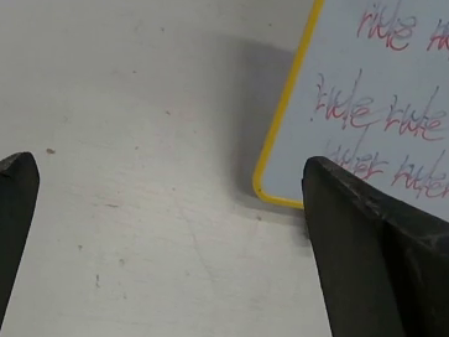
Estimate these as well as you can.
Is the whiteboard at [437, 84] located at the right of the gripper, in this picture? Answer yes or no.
yes
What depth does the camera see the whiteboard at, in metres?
about 0.388 meters
